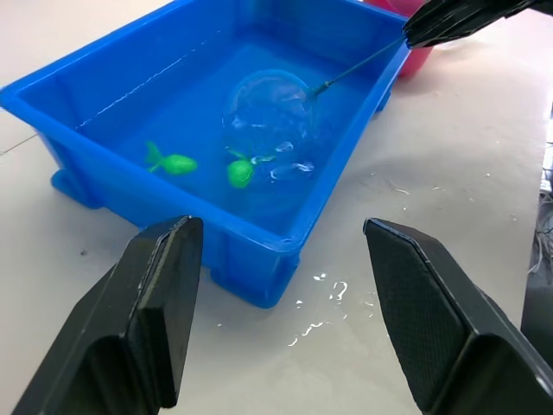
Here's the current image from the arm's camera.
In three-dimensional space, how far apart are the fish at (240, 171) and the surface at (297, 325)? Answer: Approximately 0.104 meters
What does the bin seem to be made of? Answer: It seems to be made of plastic.
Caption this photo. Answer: Scooping toy fish from water
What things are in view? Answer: A blue bin with water, green toy fish, a round scoop or net with a thin handle, black gripper parts, a pink object and a pale wet tabletop are in view.
